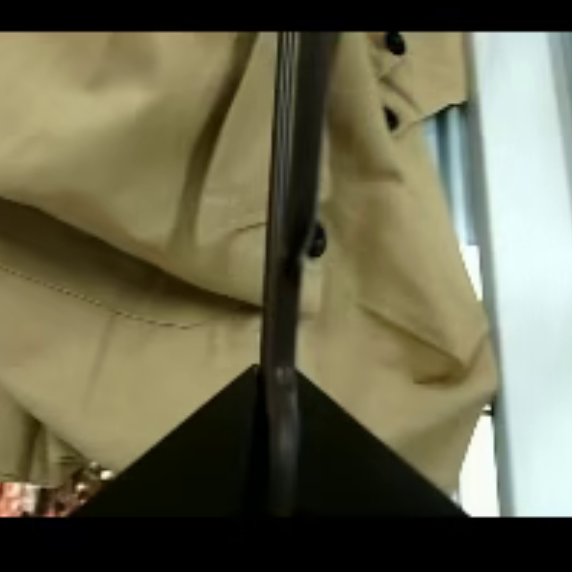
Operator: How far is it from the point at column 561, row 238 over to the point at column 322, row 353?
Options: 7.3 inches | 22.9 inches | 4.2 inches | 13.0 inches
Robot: 7.3 inches
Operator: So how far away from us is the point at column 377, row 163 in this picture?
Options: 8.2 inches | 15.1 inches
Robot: 15.1 inches
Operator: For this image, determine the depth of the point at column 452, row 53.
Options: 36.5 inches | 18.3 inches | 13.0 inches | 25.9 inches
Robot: 18.3 inches
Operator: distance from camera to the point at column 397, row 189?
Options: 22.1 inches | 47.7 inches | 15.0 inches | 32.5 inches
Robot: 15.0 inches
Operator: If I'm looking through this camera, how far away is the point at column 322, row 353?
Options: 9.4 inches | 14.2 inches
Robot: 14.2 inches
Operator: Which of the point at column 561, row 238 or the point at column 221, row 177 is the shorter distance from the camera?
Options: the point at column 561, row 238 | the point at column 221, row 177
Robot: the point at column 221, row 177
